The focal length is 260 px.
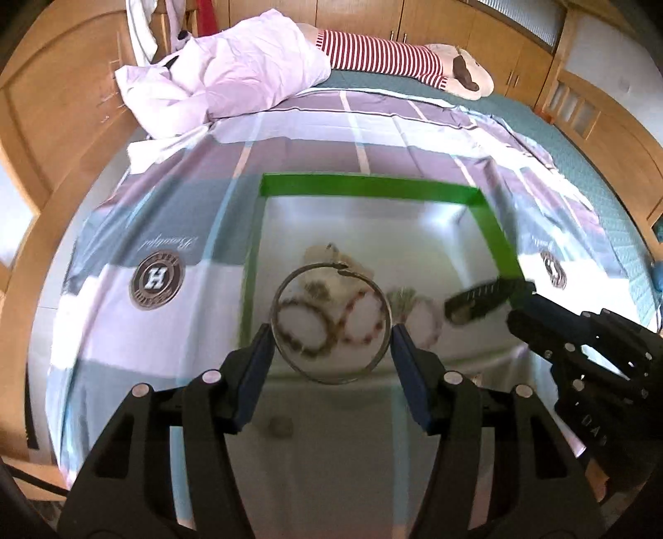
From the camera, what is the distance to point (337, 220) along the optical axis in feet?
1.04

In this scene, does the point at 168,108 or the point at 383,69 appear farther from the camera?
the point at 383,69

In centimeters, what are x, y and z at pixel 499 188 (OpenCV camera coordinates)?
(31.0, -14.1, 38.2)

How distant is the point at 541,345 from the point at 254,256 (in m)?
0.23

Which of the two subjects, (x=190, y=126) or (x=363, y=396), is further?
(x=190, y=126)

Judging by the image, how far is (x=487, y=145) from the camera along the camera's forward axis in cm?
48.8

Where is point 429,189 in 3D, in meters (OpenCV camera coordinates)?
(0.119, -0.091, 0.285)

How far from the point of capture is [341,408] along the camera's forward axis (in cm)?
20.3

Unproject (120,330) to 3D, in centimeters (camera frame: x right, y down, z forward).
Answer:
(-24.3, 7.6, 21.2)

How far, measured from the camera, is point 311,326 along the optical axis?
243 millimetres

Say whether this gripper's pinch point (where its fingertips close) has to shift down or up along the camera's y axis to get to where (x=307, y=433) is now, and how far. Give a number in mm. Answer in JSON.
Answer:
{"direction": "down", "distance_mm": 114}

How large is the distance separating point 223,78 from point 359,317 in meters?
0.56

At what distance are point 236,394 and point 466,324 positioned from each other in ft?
0.86

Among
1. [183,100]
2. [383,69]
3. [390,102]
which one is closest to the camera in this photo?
[183,100]

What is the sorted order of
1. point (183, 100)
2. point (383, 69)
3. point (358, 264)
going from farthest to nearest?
point (383, 69) → point (183, 100) → point (358, 264)

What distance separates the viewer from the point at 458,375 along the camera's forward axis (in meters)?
0.07

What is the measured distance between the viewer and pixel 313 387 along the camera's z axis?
0.21 metres

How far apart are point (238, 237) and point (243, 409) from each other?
253mm

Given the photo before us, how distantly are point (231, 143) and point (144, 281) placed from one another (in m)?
0.30

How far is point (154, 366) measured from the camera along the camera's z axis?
0.654 ft

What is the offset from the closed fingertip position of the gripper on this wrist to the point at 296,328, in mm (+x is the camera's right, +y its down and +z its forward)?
(-33, 27, 110)

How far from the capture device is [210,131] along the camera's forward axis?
0.39 metres

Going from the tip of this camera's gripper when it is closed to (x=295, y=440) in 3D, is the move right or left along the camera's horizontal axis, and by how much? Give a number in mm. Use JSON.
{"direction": "left", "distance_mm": 31}

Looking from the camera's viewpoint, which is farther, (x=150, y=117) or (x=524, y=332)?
(x=150, y=117)

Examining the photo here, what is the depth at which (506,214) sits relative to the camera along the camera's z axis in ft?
1.13

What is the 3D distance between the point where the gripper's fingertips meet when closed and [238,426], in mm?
75

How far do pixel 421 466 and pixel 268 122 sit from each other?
607 mm
